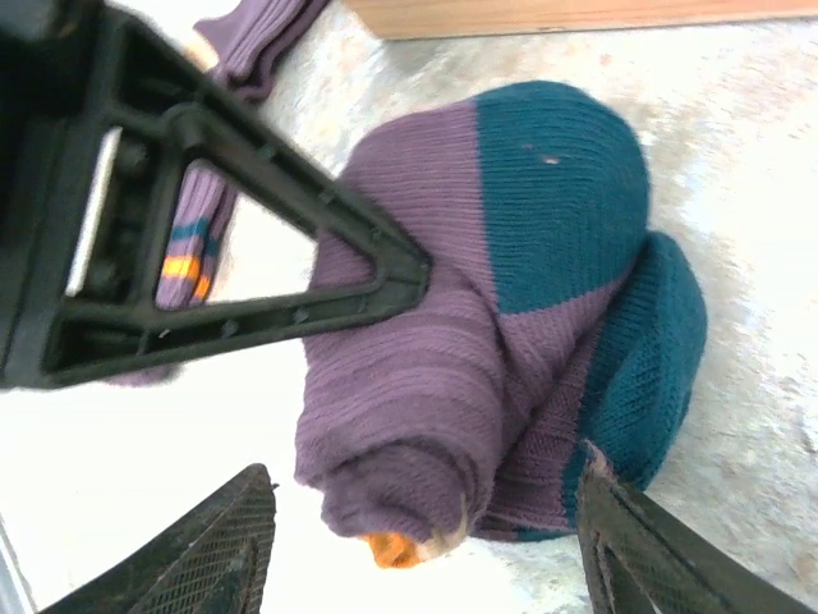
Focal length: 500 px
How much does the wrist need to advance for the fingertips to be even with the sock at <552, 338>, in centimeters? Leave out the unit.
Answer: 2.6
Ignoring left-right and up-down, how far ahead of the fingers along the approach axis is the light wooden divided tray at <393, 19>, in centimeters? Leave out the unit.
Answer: 16.9
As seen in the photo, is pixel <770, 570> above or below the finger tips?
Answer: below
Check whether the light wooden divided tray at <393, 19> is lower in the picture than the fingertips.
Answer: no
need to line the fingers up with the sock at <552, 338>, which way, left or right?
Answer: right
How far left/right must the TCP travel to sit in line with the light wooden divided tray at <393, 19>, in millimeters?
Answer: 13 to the left
